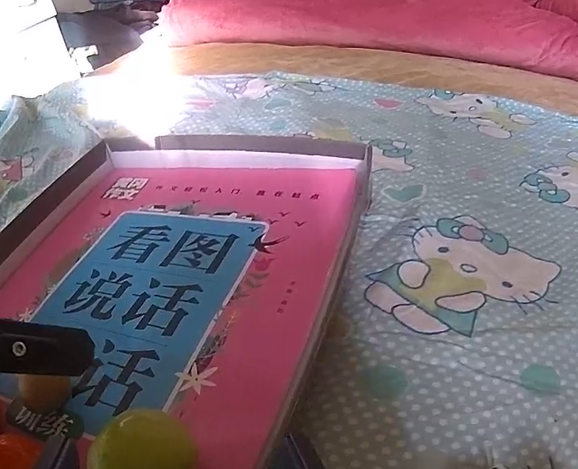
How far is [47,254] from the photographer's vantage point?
0.287 meters

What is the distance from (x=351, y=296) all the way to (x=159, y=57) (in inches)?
27.03

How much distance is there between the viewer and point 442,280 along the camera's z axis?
0.248 m

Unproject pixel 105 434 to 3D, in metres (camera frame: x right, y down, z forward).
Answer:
(-0.061, 0.067, 0.133)

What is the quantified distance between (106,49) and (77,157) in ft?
4.463

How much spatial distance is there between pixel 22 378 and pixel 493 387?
21.9cm

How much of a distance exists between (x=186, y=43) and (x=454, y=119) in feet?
1.955

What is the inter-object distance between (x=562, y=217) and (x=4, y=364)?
348 mm

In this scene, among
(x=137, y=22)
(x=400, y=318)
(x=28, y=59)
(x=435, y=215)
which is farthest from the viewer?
(x=137, y=22)

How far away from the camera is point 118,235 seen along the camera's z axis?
0.969 feet

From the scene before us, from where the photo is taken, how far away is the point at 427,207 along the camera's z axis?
0.994ft

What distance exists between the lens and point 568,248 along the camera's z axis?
26.6cm

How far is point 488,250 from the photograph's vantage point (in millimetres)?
267

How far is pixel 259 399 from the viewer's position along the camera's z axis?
185 mm

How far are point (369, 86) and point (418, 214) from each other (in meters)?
0.253

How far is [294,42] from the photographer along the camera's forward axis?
2.382 ft

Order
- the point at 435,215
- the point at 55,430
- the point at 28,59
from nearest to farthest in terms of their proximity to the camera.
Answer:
the point at 55,430, the point at 435,215, the point at 28,59

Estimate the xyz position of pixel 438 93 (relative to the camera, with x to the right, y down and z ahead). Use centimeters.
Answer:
(17.2, -16.2, 47.7)

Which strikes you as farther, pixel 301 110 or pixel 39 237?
pixel 301 110

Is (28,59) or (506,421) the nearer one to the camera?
(506,421)

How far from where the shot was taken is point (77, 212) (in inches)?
12.82

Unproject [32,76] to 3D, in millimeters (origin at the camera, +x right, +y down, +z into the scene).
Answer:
(-821, -586, 1310)
